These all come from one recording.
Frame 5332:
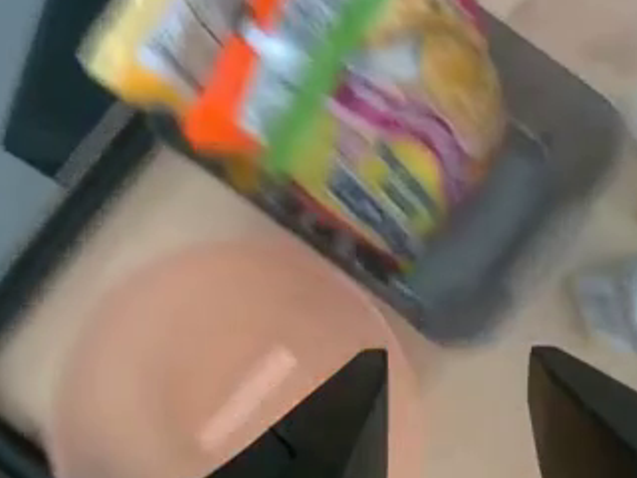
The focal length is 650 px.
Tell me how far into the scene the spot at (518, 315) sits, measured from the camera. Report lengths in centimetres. 36.3 centimeters.
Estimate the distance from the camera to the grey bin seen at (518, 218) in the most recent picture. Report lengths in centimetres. 33.5 centimeters.
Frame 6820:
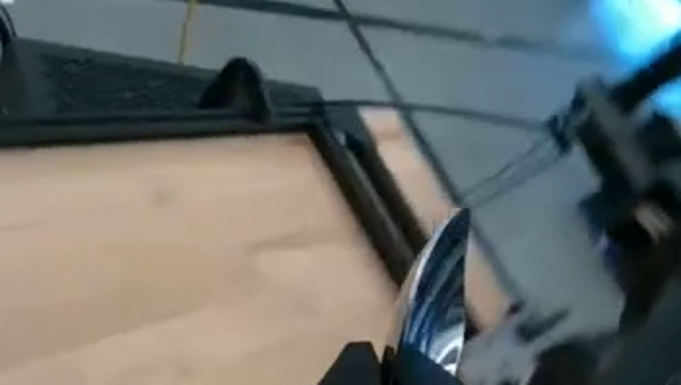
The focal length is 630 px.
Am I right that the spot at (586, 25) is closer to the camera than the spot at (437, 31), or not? No.
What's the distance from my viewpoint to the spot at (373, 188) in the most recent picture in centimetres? 70.7 centimeters.
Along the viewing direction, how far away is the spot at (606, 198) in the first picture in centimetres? 36.2 centimeters.
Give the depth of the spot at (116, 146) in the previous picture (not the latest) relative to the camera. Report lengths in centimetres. 33.3 centimeters.
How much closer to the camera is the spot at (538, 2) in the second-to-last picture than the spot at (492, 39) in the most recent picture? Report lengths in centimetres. 350.7 centimeters.
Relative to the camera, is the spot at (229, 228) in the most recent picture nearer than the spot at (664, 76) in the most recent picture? Yes.
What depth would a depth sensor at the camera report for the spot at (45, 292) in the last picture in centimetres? 41.1 centimeters.
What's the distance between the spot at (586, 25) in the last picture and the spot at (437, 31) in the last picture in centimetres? 229.4 centimeters.
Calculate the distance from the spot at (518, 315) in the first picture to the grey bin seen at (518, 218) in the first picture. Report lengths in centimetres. 6.3 centimeters.
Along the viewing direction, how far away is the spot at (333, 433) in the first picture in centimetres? 7.4 centimeters.
